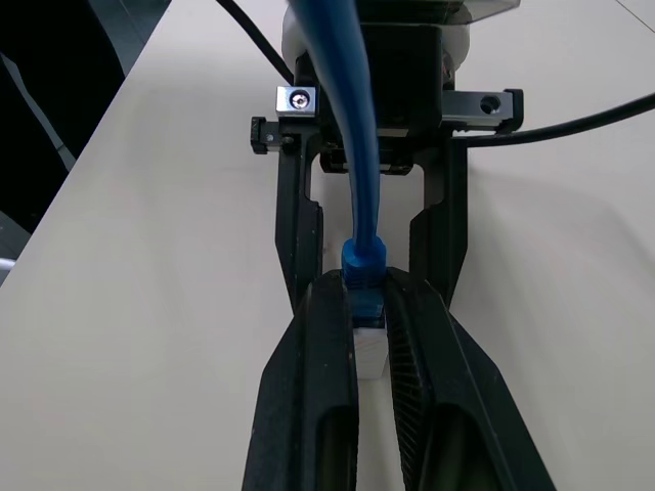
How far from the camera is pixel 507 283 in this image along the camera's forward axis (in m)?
0.158

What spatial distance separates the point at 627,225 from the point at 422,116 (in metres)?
0.125

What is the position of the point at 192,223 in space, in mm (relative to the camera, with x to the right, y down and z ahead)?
(-57, -10, 175)

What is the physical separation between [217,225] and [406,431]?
12.9 centimetres

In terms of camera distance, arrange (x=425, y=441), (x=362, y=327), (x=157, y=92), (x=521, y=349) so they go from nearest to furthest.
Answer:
1. (x=425, y=441)
2. (x=362, y=327)
3. (x=521, y=349)
4. (x=157, y=92)

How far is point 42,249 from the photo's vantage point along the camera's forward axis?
0.167 meters

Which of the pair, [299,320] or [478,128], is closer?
[299,320]

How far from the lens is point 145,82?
0.241 meters

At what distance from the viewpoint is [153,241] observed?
6.67 inches

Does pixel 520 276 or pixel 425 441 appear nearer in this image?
pixel 425 441

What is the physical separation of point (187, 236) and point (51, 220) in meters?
0.064

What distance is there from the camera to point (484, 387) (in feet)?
0.206

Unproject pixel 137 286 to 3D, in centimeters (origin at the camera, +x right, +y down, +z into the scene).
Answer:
(-7.3, 1.6, 15.6)

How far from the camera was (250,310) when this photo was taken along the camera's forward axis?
15.0 centimetres

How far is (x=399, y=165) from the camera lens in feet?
0.485

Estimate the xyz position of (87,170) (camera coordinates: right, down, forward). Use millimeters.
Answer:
(-116, -37, 196)

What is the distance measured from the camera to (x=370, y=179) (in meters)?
0.069

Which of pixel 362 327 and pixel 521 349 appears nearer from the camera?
pixel 362 327

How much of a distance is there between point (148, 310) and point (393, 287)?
105 millimetres

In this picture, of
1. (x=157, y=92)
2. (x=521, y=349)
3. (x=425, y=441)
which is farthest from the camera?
(x=157, y=92)

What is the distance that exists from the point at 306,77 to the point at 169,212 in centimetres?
9.0

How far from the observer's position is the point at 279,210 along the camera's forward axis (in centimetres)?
12.7

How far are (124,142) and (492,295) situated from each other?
0.191 meters
